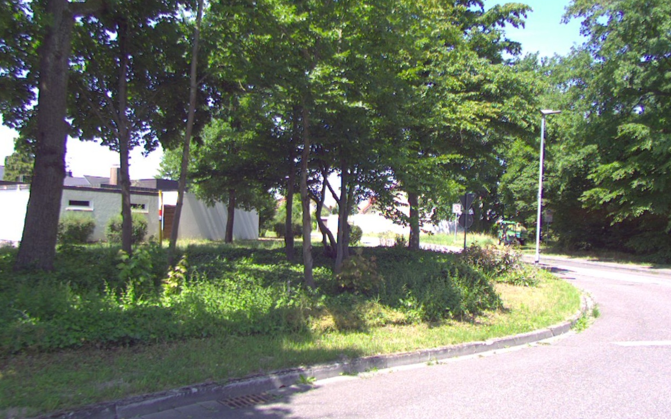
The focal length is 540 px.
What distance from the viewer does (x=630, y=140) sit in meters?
28.9

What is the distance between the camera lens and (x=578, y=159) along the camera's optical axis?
2775 cm

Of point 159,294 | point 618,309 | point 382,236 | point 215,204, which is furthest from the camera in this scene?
point 215,204

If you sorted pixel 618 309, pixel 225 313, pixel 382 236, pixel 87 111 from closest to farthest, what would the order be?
pixel 225 313 < pixel 618 309 < pixel 87 111 < pixel 382 236

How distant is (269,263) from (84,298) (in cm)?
720

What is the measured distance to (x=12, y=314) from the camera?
5961 millimetres

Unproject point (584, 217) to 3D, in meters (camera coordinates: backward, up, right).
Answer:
(-31.15, -0.47, 13.65)

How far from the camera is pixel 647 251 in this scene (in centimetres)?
2749

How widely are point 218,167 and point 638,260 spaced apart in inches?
805

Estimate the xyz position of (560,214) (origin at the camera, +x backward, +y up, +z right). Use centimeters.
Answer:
(-3470, -35, 1381)

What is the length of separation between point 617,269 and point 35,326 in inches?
913

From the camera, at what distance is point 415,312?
8.03 metres

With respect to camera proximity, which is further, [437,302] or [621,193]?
[621,193]

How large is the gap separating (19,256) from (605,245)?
117 feet

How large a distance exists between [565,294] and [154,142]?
36.4 ft

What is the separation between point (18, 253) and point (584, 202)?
95.5 ft

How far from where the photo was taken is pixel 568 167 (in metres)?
29.2

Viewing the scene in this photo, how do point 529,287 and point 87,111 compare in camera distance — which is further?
point 87,111

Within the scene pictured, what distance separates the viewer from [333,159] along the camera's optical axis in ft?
33.7

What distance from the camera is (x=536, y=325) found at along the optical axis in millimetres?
8328

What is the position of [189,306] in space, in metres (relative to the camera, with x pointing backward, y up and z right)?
(-6.65, -1.18, -1.85)

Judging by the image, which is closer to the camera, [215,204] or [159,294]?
[159,294]

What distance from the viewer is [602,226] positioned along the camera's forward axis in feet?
101
